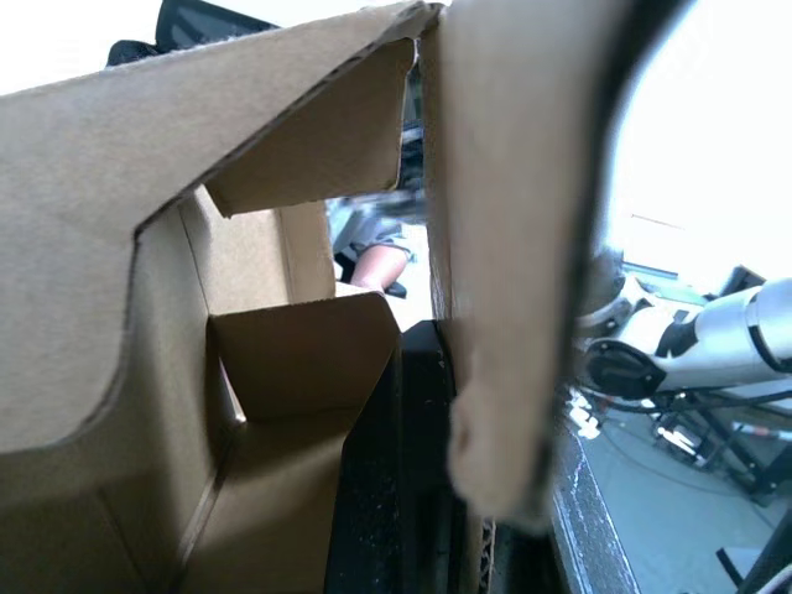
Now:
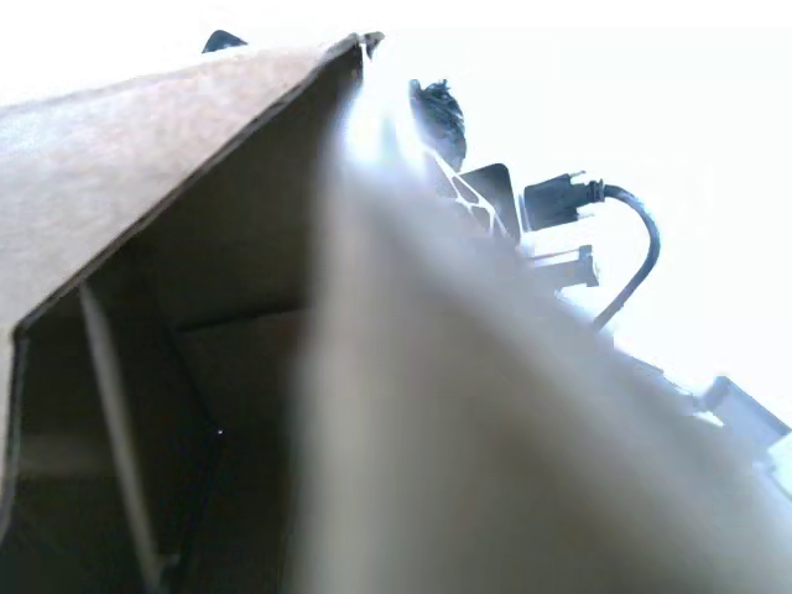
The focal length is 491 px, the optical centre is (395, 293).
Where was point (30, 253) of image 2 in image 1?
on the gripper
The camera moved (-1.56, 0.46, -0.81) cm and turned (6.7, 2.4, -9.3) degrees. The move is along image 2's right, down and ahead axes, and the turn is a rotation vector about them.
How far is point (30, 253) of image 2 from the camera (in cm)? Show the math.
Same point in image 1: it moves with the camera, so can't triangulate
Estimated depth ≈ 5.7 cm
